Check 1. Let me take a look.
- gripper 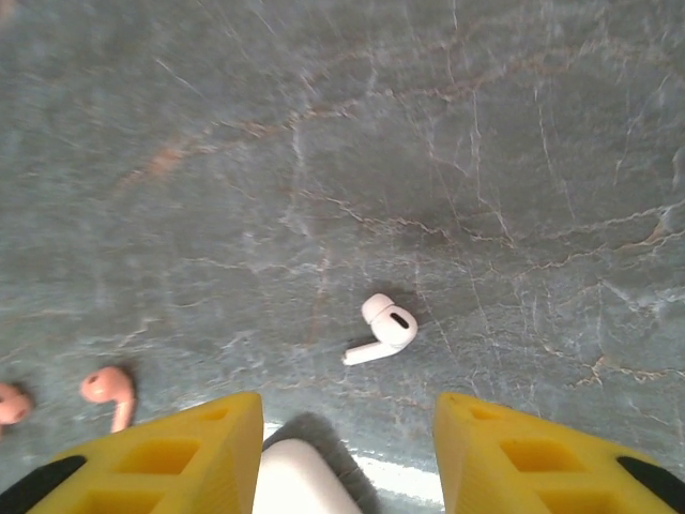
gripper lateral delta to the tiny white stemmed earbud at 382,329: right 0.5 inches
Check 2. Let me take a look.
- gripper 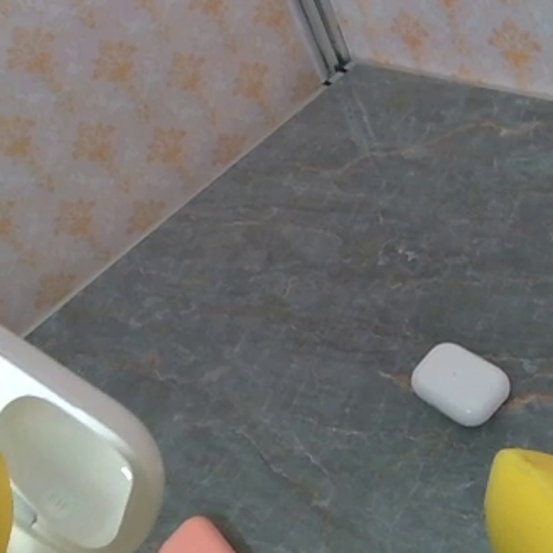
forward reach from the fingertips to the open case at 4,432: 0.4 inches
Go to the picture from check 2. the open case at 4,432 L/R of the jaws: left
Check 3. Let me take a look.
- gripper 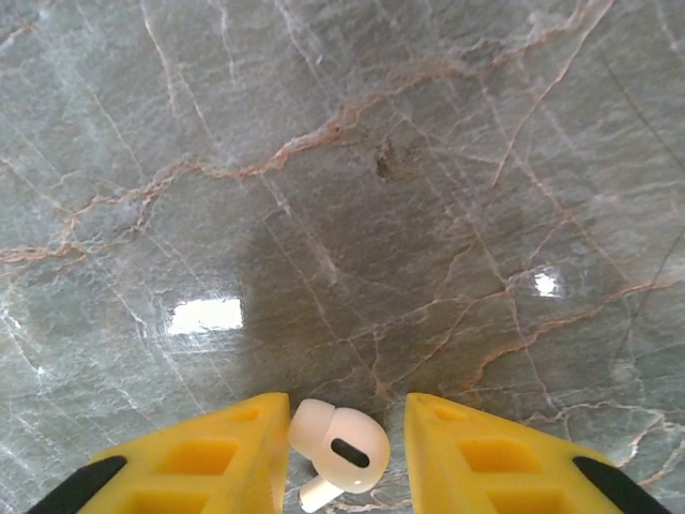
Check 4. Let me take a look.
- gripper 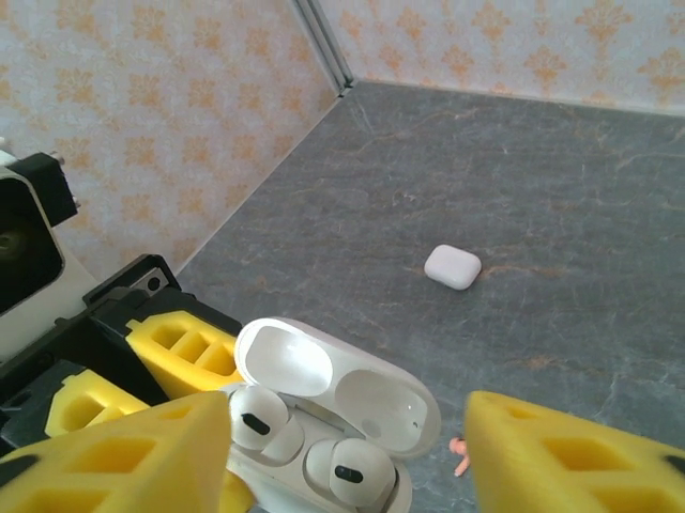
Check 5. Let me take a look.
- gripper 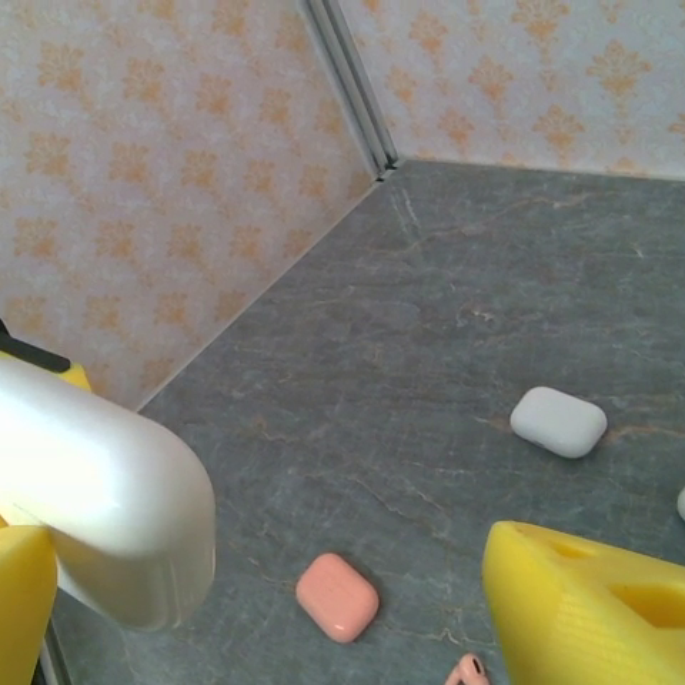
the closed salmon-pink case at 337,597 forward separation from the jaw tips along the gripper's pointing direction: 7.9 inches
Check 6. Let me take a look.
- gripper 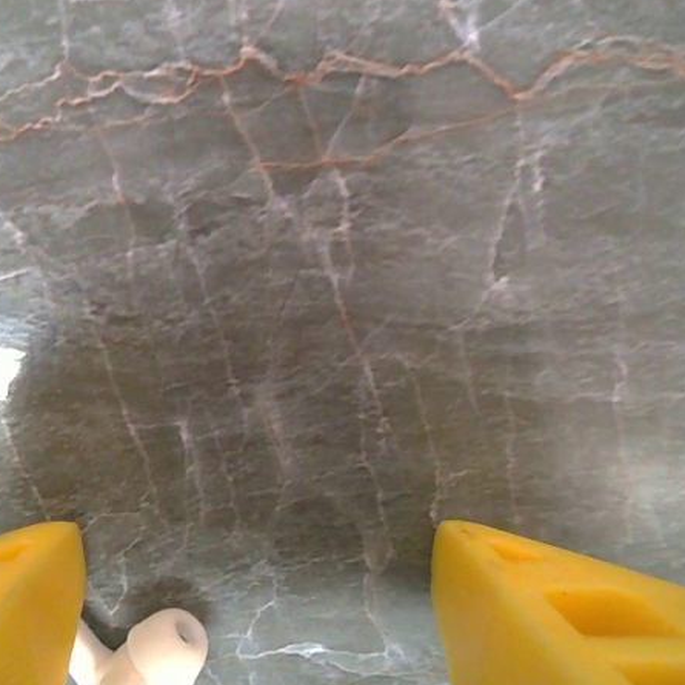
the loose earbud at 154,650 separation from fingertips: 0.9 inches
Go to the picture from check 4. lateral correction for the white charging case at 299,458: left 0.5 inches
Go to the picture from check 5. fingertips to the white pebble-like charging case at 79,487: 1.3 inches
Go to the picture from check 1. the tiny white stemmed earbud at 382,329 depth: 6.0 inches
